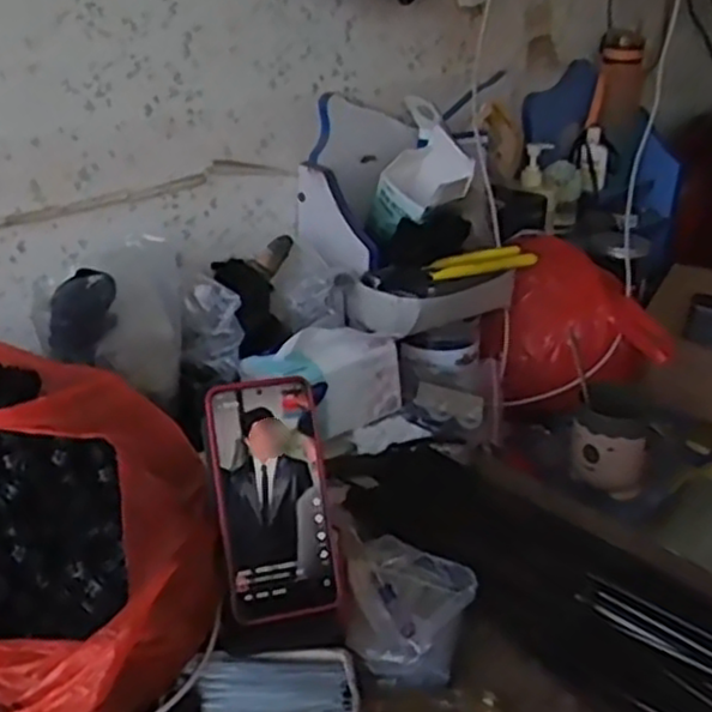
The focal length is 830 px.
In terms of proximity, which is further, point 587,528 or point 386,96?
point 386,96

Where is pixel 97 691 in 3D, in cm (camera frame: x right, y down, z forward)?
(-14.8, 19.1, 48.0)

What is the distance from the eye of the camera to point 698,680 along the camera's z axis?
60.7cm

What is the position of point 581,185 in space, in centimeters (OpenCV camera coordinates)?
(36.2, -27.5, 133.5)

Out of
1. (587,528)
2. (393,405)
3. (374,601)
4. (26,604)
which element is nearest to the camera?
(26,604)

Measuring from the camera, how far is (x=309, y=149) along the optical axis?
101.0cm

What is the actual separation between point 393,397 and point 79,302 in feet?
1.13

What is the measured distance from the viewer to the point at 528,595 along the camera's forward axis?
2.223 feet

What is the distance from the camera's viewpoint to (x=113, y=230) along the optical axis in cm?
86.5

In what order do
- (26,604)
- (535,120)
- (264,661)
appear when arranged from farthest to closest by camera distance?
(535,120), (264,661), (26,604)

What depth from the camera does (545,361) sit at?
1.00 m

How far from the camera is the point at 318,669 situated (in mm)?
582

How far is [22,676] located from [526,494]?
0.48m

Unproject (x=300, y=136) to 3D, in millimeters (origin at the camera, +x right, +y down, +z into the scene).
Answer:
(-68, -268, 995)

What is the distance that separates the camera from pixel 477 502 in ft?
2.56

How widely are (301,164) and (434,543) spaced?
1.652ft

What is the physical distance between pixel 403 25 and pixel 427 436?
522 mm

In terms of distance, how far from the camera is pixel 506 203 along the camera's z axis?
110.0 cm

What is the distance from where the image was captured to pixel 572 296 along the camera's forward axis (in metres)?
1.02

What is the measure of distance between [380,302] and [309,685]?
18.00 inches

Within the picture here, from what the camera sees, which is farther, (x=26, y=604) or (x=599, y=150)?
(x=599, y=150)

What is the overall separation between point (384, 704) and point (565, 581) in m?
0.18

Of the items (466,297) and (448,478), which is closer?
(448,478)
